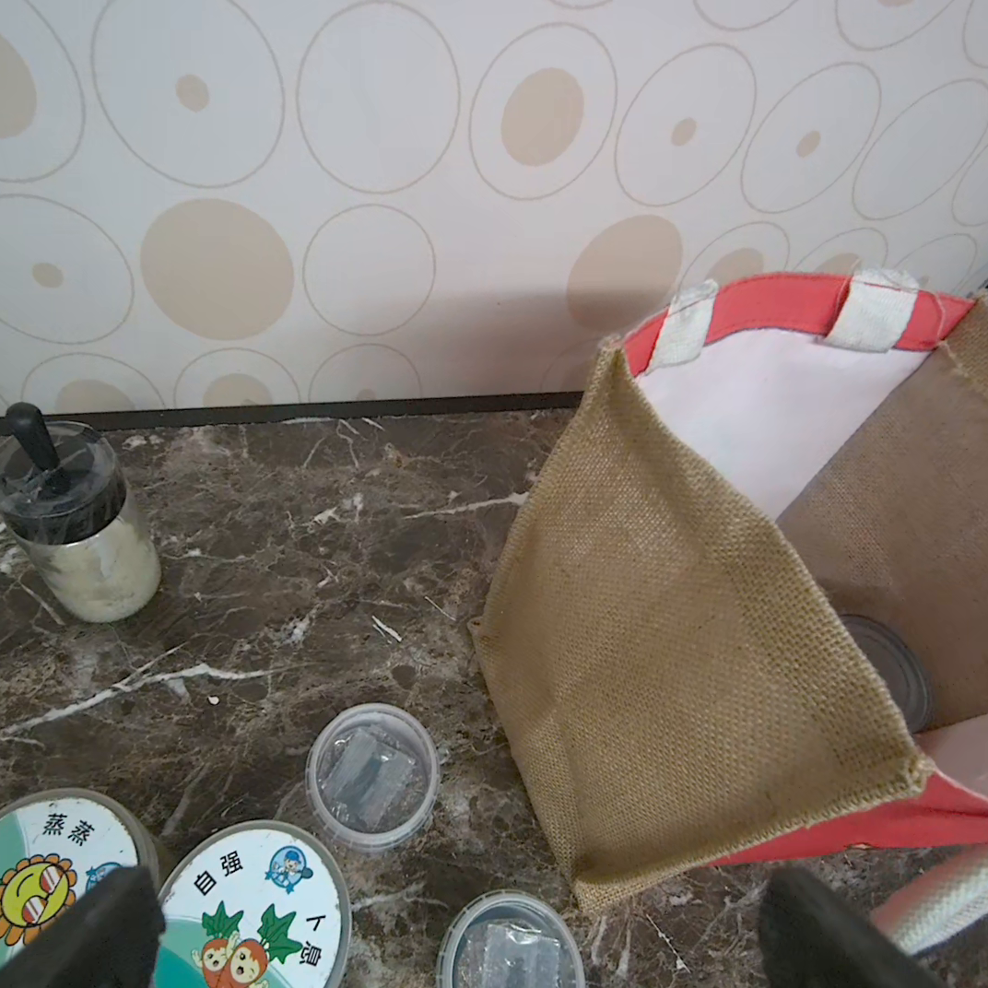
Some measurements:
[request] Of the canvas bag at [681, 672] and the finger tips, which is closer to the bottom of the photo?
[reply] The finger tips
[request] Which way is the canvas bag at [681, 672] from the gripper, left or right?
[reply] Right
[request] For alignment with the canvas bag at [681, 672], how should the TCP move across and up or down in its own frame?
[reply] 0.090m right; 0.065m down
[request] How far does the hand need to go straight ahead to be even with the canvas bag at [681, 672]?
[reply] ~0.140m
